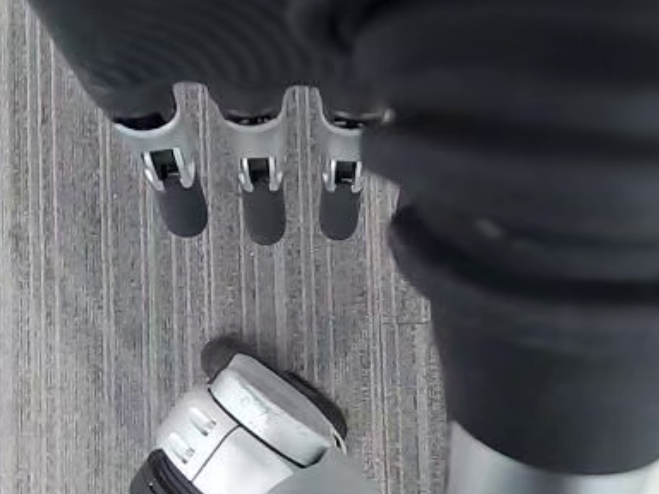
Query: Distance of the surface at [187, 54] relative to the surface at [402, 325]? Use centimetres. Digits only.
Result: 59
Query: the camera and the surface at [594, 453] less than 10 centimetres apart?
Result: Yes
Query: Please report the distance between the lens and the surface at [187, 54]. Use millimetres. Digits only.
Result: 77
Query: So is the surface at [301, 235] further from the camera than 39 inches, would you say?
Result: No
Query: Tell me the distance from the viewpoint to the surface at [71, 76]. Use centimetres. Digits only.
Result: 64
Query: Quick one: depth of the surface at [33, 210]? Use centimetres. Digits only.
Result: 62
